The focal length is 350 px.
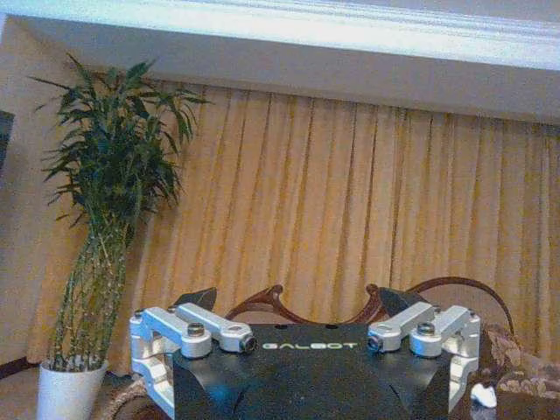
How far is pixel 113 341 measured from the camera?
2492mm

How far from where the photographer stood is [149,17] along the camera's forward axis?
6.609 ft

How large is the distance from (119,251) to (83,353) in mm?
597

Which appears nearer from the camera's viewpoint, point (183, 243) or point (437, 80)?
point (437, 80)

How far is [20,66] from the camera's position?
2.191 metres

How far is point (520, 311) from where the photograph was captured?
2502 mm

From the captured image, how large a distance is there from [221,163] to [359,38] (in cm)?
132.8

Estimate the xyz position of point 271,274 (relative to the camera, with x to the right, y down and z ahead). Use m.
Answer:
(-0.072, 0.450, 2.575)

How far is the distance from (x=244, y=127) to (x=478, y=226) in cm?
195.2

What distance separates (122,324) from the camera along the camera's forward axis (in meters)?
2.466

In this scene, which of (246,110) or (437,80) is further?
(246,110)

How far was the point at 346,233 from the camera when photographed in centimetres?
259.3

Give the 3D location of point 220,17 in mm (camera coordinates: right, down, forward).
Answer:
(-351, -1146, 1995)

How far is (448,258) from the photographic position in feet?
8.386

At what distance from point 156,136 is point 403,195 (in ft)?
5.977

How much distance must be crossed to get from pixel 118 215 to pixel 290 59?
1.407 metres

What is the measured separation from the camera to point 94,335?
196.9 cm

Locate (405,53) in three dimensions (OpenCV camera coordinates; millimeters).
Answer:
(698, -899, 1924)

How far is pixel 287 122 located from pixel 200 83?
75.0cm

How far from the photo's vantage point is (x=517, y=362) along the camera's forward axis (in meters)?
1.646

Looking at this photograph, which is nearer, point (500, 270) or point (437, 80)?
point (437, 80)
